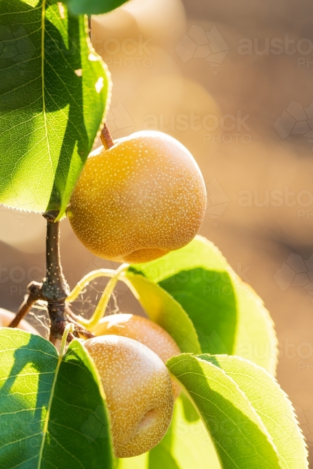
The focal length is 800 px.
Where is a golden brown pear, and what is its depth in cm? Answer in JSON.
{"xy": [138, 199], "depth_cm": 34.4}
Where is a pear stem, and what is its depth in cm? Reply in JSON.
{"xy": [105, 129], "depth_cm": 35.7}
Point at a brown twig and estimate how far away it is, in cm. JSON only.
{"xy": [56, 276], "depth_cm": 37.4}
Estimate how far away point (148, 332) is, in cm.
39.3
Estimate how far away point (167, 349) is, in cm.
39.2
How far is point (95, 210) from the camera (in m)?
0.345
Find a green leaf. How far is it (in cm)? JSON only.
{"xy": [216, 302], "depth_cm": 43.1}
